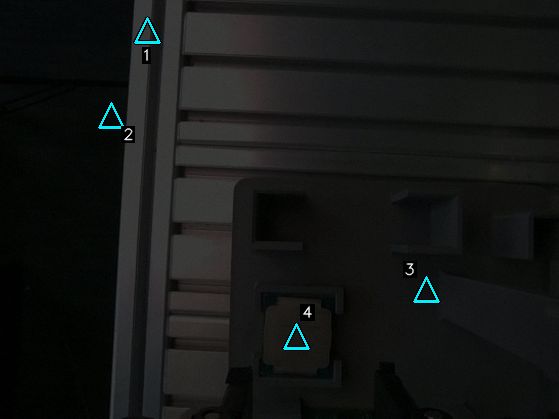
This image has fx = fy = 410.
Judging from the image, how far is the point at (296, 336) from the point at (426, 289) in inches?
4 inches.
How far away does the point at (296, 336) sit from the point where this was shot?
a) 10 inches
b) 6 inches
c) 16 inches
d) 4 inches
a)
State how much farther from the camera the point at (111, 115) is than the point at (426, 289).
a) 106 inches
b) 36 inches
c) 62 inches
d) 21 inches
b)
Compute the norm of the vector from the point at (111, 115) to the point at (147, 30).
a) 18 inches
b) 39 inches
b)
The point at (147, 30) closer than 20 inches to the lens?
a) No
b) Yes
b)
